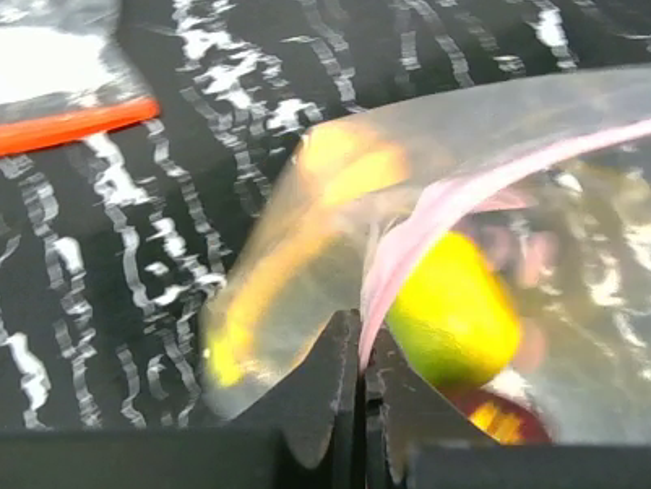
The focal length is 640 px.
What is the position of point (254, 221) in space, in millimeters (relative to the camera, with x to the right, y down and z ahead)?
(-48, -16, 440)

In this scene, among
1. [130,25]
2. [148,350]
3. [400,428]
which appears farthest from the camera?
[130,25]

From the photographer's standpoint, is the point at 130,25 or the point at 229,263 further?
the point at 130,25

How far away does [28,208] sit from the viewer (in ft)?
1.513

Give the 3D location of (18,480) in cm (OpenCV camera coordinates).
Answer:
(-1.6, 1.2, 3.4)

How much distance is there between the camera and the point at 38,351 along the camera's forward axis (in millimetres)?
447

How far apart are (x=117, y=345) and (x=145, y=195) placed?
104 millimetres

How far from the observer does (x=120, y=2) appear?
1.555 feet

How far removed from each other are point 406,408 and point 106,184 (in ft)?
1.334

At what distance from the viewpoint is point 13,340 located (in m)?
0.450

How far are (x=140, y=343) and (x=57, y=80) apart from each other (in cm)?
19.3

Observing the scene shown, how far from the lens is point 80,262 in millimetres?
452

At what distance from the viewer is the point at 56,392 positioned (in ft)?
1.449

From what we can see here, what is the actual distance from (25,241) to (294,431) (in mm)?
430

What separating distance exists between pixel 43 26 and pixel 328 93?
8.10 inches

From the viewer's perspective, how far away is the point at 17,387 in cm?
44.5

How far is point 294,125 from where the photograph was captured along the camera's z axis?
446 millimetres

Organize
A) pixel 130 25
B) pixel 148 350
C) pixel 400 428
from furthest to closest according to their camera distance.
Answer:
pixel 130 25 → pixel 148 350 → pixel 400 428

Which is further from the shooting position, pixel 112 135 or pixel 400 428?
pixel 112 135

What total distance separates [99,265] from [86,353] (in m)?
0.060

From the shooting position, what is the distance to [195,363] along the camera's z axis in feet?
1.419

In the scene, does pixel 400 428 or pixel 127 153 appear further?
pixel 127 153

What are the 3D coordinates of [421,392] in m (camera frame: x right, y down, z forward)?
(0.015, 0.023, 0.098)
